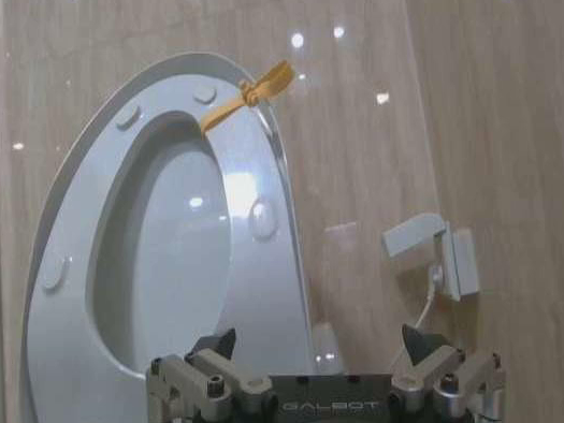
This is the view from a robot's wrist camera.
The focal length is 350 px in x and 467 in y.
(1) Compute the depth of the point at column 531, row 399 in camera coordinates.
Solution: 15.9 inches
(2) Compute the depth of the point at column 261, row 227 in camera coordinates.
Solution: 17.1 inches
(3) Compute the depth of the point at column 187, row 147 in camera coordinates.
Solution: 22.7 inches
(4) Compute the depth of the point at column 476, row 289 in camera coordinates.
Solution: 21.3 inches
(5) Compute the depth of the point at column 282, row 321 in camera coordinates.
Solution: 15.8 inches
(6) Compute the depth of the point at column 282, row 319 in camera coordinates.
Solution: 15.8 inches
